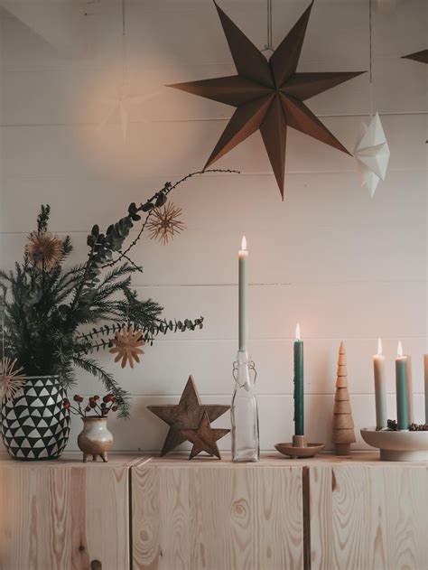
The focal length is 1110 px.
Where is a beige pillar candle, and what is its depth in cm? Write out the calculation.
Location: (380, 387)
Edge pixels: (378, 339), (381, 428)
Size in the image = √((381 − 378)² + (428 − 339)²) = 89 px
Real size ≈ 21.0 cm
Distance from the camera = focal length × real size ÷ size in the image = 1110 × 21.0 ÷ 89 = 261.9 cm
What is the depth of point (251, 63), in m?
2.721
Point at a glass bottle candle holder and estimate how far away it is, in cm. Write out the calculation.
Location: (245, 411)
Edge pixels: (243, 350), (246, 462)
Size in the image = √((246 − 243)² + (462 − 350)²) = 112 px
Real size ≈ 26.1 cm
Distance from the camera = focal length × real size ÷ size in the image = 1110 × 26.1 ÷ 112 = 258.7 cm
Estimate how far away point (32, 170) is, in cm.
289.3
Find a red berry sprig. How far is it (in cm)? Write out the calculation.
Location: (91, 406)
Edge pixels: (62, 406), (116, 405)
Size in the image = √((116 − 62)² + (406 − 405)²) = 54 px
Real size ≈ 12.5 cm
Distance from the camera = focal length × real size ÷ size in the image = 1110 × 12.5 ÷ 54 = 256.9 cm
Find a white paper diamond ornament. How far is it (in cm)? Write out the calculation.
Location: (372, 154)
Edge pixels: (371, 196), (376, 113)
Size in the image = √((376 − 371)² + (196 − 113)²) = 83 px
Real size ≈ 20.0 cm
Distance from the camera = focal length × real size ÷ size in the image = 1110 × 20.0 ÷ 83 = 267.5 cm
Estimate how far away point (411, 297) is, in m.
2.810
